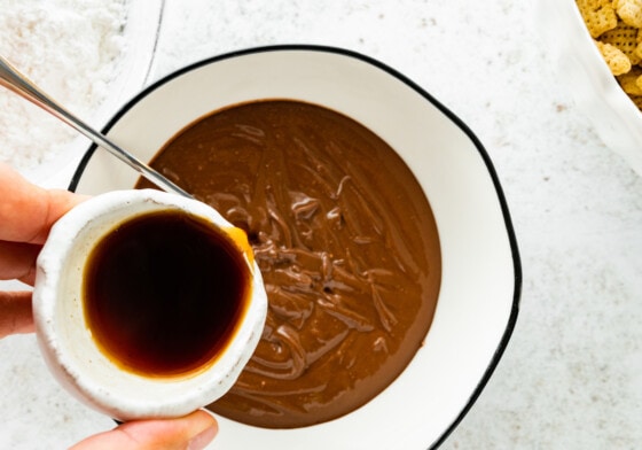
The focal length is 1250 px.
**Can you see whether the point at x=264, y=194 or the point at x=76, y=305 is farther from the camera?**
Of the point at x=264, y=194 and the point at x=76, y=305, the one farther from the camera is the point at x=264, y=194.

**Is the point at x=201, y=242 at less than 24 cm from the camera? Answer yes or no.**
no

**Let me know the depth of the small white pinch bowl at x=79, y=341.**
The small white pinch bowl at x=79, y=341 is at a depth of 41.9 cm.

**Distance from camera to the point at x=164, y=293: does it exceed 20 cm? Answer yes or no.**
yes

